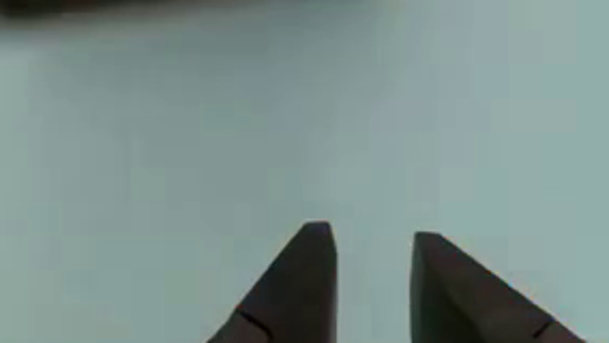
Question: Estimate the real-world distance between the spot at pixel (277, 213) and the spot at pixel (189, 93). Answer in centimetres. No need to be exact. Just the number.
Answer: 4

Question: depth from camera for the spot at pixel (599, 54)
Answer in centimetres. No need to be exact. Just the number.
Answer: 19

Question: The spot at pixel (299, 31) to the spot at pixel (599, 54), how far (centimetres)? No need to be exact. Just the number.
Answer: 9

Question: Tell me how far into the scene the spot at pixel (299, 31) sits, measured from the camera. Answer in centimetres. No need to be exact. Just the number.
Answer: 20

